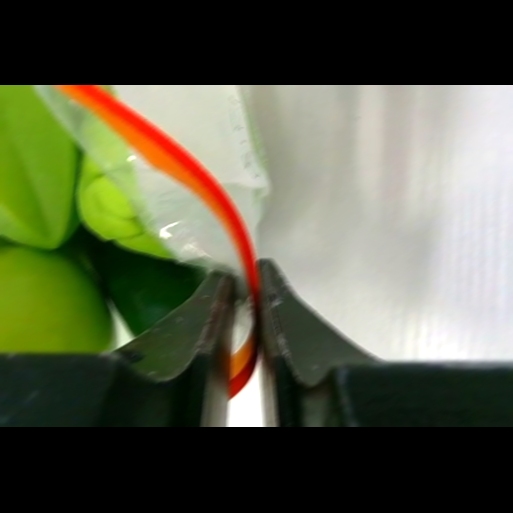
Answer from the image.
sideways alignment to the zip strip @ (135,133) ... 0.032 m left
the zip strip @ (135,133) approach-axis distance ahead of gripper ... 0.023 m
